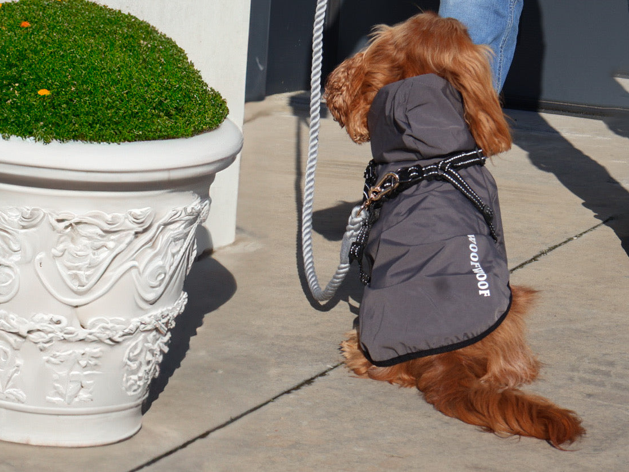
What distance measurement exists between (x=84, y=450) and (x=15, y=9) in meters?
1.40

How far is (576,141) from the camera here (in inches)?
330

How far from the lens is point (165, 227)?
7.86ft

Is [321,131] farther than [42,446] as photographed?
Yes

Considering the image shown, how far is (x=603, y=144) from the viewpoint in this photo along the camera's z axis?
27.2 feet

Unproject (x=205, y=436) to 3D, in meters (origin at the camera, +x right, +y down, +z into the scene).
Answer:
(-0.35, 0.65, 2.63)

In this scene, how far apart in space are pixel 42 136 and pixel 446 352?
1.55 meters

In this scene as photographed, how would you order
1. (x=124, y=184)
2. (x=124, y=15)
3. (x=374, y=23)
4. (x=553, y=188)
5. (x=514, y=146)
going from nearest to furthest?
(x=124, y=184)
(x=124, y=15)
(x=553, y=188)
(x=514, y=146)
(x=374, y=23)

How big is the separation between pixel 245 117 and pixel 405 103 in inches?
215

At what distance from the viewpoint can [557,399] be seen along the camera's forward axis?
10.0 feet

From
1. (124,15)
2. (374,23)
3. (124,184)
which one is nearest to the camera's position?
(124,184)

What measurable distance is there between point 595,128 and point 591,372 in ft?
21.1

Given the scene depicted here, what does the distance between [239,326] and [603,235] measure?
2.82 m

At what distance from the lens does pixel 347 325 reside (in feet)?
12.0

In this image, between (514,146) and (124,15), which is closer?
(124,15)

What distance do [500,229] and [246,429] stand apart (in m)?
1.27

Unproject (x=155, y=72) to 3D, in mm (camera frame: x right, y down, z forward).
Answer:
(-473, -484, 2426)

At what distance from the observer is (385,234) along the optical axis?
3.05 meters

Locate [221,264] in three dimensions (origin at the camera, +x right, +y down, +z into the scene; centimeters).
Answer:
(-49, 15, 431)

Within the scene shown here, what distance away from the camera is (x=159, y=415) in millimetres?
2760

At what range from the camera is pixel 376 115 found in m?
3.20

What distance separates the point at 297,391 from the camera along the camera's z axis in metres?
2.99

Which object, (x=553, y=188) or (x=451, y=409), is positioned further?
(x=553, y=188)
